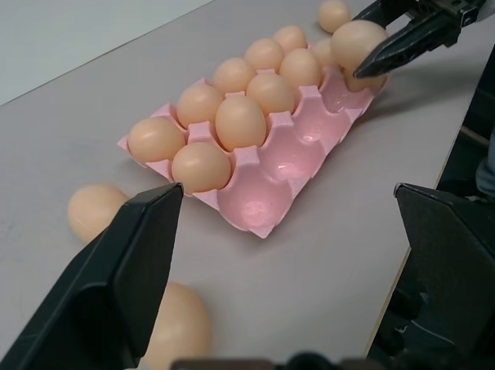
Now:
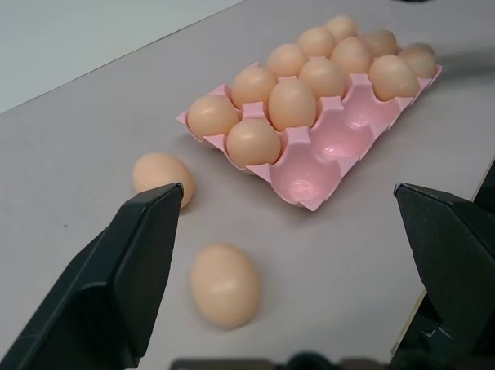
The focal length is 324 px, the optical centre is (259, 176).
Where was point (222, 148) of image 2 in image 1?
[167, 175]
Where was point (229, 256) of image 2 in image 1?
[175, 297]
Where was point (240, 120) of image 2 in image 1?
[186, 142]
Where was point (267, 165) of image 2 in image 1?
[215, 191]
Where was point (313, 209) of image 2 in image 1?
[264, 237]
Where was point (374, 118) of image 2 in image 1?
[325, 132]
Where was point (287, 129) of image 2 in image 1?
[236, 150]
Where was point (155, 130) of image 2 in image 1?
[97, 155]
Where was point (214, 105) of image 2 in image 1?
[157, 128]
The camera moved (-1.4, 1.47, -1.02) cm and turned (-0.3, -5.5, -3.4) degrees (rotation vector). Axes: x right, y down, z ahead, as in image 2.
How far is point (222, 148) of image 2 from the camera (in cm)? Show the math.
Same point in image 1: (167, 175)
Lens distortion: small
Corrected for the turn = (167, 175) rotated by (0.3, 5.5, 3.4) degrees = (200, 169)
Shift in x = 200 - 222 = -22 px
Pixels from centre = 200 - 259 = -59 px
Depth = (focal length * move right - pixels from centre * move ahead) / shift = (324 * (-1.4) - (-59) * (-1.02)) / (-22) = (-453.6 - 60.18) / (-22) = -513.78 / (-22) = 23.4 cm
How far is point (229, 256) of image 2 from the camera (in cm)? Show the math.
Same point in image 1: (175, 297)
Lens distortion: small
Corrected for the turn = (175, 297) rotated by (0.3, 5.5, 3.4) degrees = (201, 288)
Shift in y = 288 - 256 = 32 px
Pixels from centre = 288 - 176 = 112 px
Depth = (focal length * move down - pixels from centre * move ahead) / shift = (324 * 1.47 - 112 * (-1.02)) / 32 = (476.28 - (-114.24)) / 32 = 590.52 / 32 = 18.5 cm
